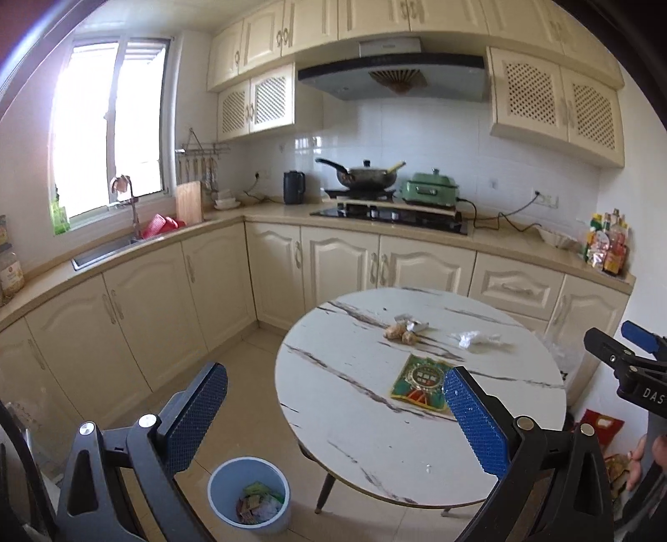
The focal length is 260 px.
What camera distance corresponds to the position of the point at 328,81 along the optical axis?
1.073 m

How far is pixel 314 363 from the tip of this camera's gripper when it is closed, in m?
0.332

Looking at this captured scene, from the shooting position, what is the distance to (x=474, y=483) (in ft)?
0.702

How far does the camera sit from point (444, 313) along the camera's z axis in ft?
1.985

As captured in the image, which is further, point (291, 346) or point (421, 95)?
point (421, 95)

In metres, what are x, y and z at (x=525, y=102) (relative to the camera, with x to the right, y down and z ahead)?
(0.862, -0.795, 0.731)

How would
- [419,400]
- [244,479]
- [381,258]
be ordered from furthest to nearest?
[381,258], [244,479], [419,400]

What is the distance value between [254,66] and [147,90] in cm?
78.9

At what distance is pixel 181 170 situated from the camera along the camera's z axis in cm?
153.4

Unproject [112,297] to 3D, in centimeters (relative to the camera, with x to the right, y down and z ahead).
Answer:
(-88.1, 5.6, 83.3)

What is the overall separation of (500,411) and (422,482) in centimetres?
24.3

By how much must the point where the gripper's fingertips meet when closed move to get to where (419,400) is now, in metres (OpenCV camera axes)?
(0.134, 0.139, 0.227)

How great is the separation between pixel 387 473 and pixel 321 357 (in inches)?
9.66

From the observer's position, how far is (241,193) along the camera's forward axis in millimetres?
2031

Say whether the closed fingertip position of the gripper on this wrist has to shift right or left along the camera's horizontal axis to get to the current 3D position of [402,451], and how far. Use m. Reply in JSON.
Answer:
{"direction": "right", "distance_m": 0.091}

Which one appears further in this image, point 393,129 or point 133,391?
point 393,129

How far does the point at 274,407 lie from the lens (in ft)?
3.904

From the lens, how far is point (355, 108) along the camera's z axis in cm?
148.2

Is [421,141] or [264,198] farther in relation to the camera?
[264,198]

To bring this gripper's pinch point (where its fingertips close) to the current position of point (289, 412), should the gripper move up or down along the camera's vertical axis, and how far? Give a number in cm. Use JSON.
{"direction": "down", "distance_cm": 14.4}

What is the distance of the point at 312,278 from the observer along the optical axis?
1.380m

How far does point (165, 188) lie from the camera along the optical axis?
5.091 feet

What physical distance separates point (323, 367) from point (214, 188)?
1822 millimetres

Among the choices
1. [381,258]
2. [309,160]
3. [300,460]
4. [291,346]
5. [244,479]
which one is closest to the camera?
[291,346]

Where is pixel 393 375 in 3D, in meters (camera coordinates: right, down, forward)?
(0.106, 0.151, 0.415)

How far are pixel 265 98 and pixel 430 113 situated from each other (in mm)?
1052

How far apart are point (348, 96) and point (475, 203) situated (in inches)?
38.32
